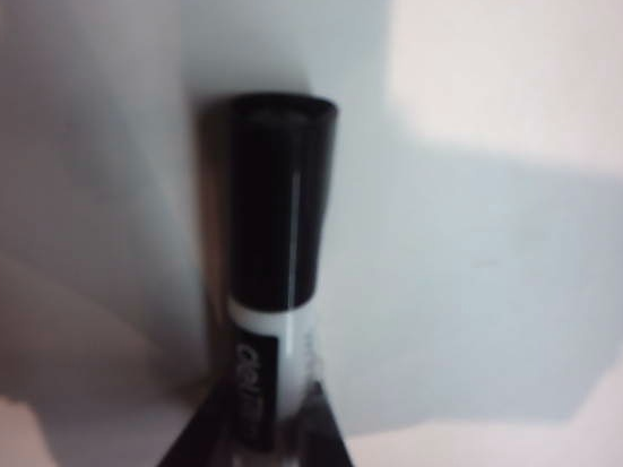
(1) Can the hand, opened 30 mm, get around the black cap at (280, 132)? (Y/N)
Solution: Y.
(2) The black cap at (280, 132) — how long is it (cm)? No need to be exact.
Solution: 3 cm.
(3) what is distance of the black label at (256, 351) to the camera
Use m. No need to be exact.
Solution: 0.08 m.
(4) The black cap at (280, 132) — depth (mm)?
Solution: 68 mm.
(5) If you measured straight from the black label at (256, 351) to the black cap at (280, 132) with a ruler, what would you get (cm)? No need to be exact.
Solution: 4 cm.
